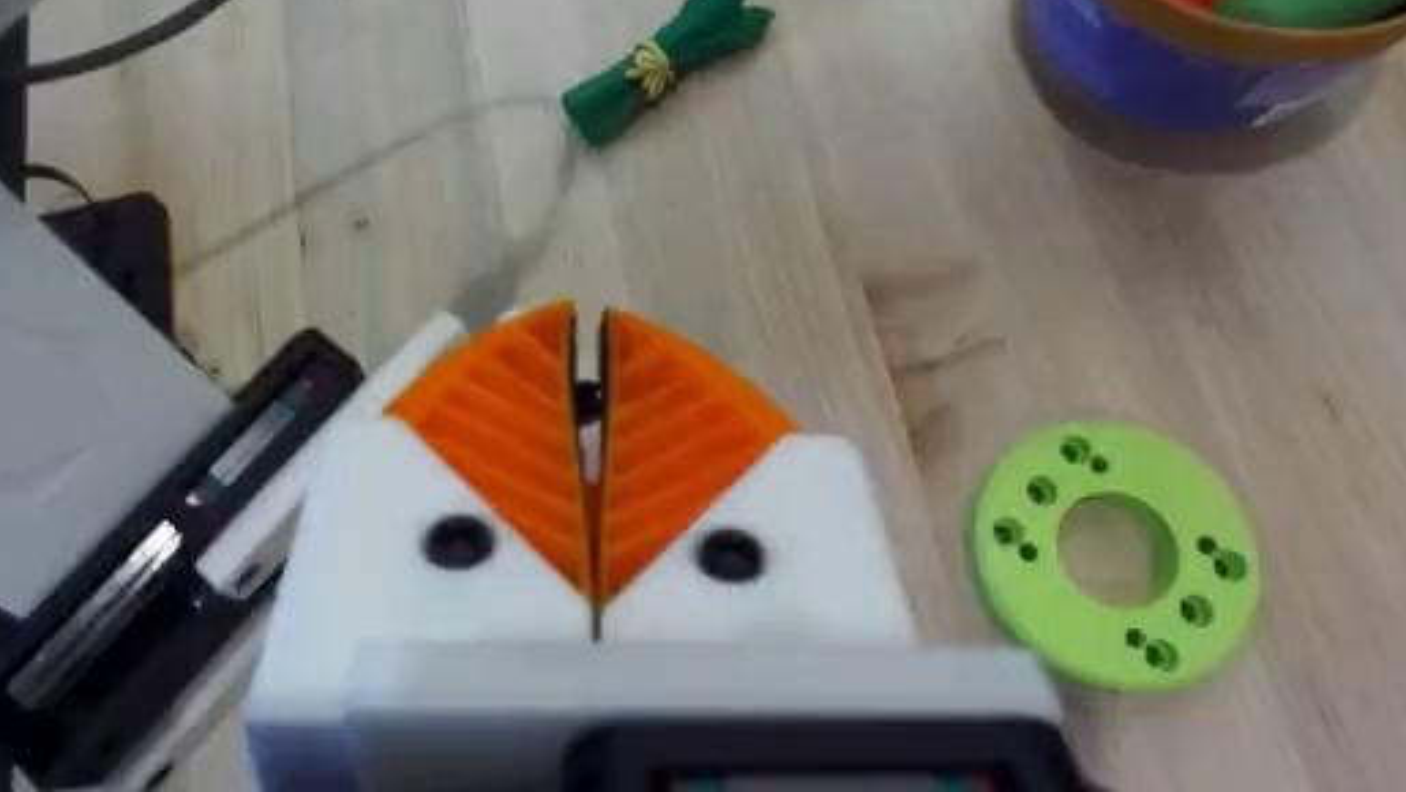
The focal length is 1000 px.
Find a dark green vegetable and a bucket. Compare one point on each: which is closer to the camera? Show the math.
Dark green vegetable: at (670, 53), depth: about 42.1 cm
Bucket: at (1205, 23), depth: about 31.3 cm
Compare the depths: 31.3 < 42.1
Answer: bucket
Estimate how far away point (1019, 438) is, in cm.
37.0
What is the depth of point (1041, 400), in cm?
37.3
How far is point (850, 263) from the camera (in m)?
0.400
